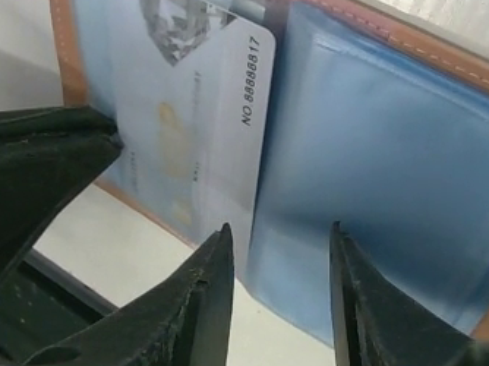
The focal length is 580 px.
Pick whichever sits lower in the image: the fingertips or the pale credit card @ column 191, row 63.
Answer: the fingertips
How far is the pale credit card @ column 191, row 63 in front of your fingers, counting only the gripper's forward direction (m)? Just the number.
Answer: 0.036
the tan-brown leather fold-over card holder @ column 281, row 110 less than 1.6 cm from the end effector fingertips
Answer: no
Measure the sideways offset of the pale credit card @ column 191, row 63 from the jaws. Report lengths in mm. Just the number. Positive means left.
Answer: 23
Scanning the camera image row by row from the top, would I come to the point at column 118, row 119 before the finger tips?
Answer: yes
